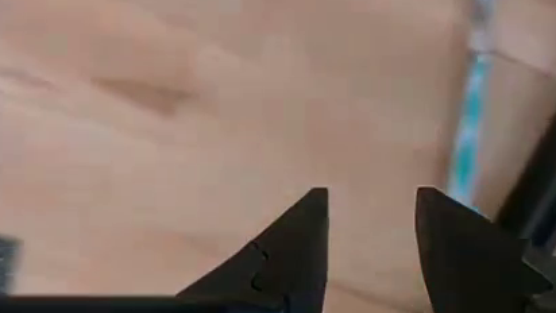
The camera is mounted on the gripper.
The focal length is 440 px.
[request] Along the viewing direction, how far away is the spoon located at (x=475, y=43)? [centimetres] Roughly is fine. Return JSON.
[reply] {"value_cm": 17}
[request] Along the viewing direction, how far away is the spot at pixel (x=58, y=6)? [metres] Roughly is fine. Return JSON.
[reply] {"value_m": 0.18}
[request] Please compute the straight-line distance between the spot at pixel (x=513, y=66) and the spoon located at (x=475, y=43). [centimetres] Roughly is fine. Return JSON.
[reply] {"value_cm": 2}
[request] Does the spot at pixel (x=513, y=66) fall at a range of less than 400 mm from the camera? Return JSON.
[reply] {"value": true}
